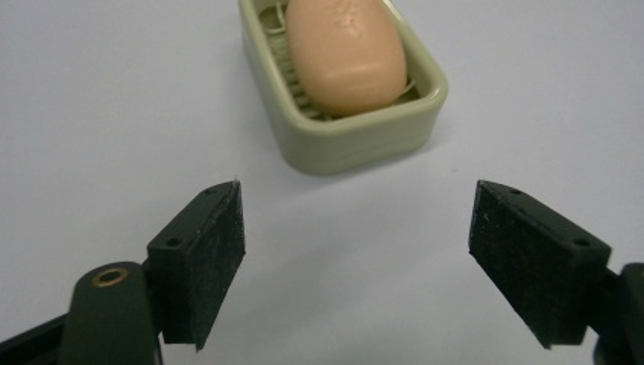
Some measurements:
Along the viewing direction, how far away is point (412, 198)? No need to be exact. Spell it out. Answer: Six inches
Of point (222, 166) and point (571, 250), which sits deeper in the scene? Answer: Point (222, 166)
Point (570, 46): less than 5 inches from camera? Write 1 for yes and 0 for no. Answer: 0
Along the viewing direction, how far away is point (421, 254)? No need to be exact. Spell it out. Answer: Six inches
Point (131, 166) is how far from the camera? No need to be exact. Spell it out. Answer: Six inches
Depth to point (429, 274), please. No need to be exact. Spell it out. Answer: Six inches
